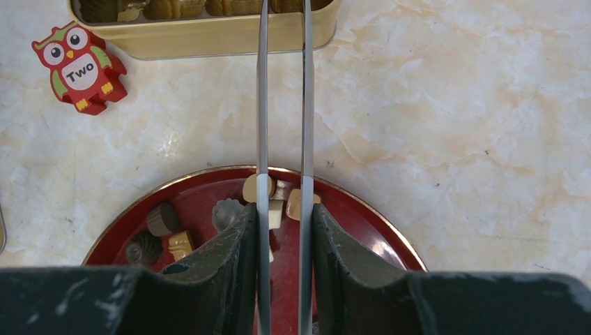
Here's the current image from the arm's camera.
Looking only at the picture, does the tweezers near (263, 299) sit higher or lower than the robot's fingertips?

lower

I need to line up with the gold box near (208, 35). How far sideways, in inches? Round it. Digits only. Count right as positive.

-2

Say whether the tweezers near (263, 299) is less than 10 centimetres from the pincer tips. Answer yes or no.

yes

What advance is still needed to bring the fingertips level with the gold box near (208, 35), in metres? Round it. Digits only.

0.13

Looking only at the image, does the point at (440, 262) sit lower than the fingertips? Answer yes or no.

yes

